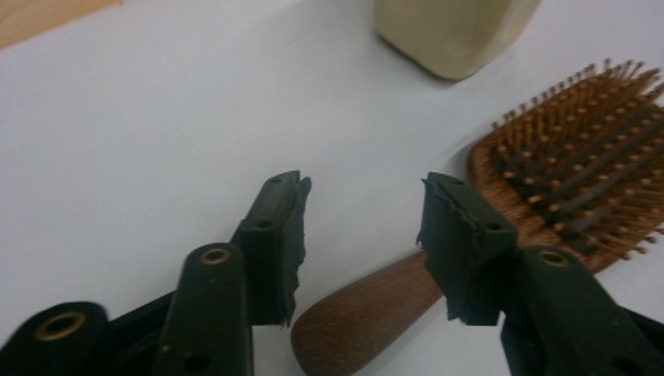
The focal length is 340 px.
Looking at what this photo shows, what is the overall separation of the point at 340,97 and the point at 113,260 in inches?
5.85

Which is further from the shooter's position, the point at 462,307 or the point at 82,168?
the point at 82,168

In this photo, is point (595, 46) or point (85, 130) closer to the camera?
point (85, 130)

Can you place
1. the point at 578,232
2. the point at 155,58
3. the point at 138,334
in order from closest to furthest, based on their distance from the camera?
the point at 138,334
the point at 578,232
the point at 155,58

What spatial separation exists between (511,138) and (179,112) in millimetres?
183

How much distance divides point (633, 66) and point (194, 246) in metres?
0.30

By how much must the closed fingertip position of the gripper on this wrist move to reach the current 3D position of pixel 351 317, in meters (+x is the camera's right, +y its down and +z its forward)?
(-0.002, 0.043, 0.021)

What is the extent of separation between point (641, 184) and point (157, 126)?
24.8 centimetres

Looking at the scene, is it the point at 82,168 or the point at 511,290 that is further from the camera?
the point at 82,168

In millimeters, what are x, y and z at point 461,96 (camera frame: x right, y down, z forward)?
(81, -58, 212)

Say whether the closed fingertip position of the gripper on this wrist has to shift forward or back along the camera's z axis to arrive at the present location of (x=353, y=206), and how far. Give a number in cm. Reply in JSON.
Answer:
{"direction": "forward", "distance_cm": 6.2}

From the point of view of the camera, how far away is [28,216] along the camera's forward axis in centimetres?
16.6

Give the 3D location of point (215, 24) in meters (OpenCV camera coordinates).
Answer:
(-0.081, -0.114, 0.235)

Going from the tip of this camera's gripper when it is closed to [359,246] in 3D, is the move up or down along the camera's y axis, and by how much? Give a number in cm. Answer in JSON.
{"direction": "down", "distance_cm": 2.1}

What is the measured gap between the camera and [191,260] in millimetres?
70

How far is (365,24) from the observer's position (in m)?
0.24

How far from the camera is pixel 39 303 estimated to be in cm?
14.9

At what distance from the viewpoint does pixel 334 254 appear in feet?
0.54

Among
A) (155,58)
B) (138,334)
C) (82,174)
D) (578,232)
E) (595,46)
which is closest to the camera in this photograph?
(138,334)

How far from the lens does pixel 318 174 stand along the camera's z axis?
0.18 metres

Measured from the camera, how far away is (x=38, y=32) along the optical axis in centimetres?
22.7

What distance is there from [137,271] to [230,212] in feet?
0.16

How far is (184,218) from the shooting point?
0.555 ft

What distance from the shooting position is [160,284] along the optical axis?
6.09 inches

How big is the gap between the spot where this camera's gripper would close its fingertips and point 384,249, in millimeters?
59

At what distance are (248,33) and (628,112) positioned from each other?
22.7 centimetres

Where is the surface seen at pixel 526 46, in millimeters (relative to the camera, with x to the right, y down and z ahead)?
(136, -100, 236)
